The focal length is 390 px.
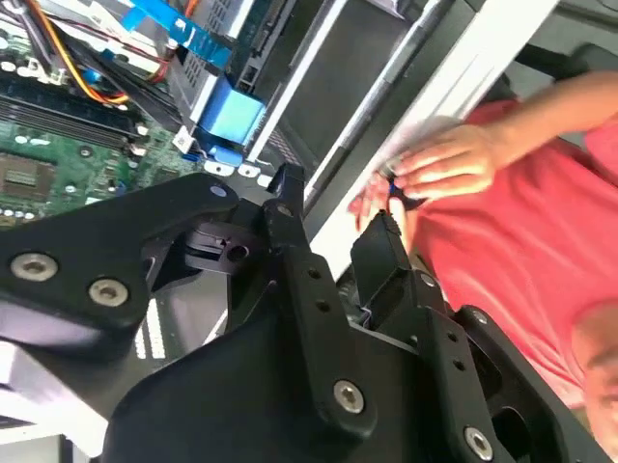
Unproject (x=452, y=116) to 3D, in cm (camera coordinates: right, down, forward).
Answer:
(19.3, -15.1, 50.8)

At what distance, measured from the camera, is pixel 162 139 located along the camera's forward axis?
1.127ft

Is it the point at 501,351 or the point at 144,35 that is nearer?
the point at 501,351

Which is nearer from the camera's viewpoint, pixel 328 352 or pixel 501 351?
pixel 328 352

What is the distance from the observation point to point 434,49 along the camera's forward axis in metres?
0.205

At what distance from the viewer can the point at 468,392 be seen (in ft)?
0.249

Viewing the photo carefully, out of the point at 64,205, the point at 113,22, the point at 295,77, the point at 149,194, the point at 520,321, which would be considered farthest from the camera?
the point at 520,321

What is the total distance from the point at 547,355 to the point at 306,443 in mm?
738

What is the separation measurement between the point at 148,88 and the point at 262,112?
0.336 feet

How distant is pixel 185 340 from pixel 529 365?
0.345m

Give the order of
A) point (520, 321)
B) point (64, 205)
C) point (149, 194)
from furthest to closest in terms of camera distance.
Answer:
point (520, 321) → point (64, 205) → point (149, 194)

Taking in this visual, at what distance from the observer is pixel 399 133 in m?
0.488

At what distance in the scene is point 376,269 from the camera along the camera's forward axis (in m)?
0.136

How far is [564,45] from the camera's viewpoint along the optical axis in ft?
3.925

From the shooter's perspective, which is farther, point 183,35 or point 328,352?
point 183,35

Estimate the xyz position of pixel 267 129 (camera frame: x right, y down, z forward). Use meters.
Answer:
(-0.022, -0.057, 0.219)

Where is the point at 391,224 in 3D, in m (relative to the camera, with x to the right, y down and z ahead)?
(0.033, -0.002, 0.149)

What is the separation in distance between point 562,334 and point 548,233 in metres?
0.164

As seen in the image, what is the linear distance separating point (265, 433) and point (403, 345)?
44 millimetres

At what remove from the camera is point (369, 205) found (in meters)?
0.510

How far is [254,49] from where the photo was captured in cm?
18.8

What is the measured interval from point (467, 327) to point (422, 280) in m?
0.019

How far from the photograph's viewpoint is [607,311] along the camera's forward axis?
564 millimetres
